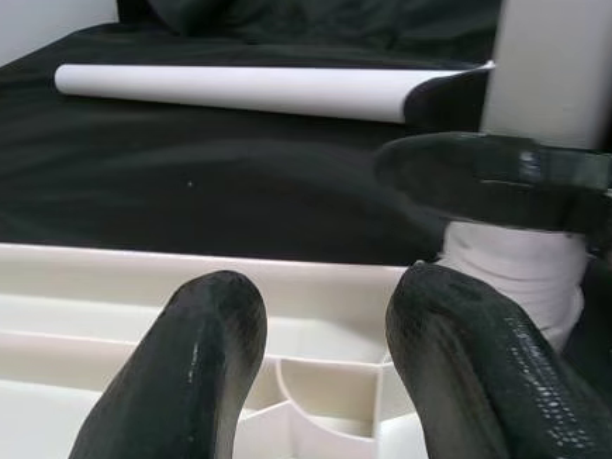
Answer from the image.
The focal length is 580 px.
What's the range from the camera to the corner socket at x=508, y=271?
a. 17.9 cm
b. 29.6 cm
a

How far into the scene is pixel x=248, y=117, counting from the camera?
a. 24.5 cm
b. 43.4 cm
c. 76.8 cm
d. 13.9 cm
b

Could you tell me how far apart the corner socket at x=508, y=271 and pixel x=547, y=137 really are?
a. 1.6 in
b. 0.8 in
a

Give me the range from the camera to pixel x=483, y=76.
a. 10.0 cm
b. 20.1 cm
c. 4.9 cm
b

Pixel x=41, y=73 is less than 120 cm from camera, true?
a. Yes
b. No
a

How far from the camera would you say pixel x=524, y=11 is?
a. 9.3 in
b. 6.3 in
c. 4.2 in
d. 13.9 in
b

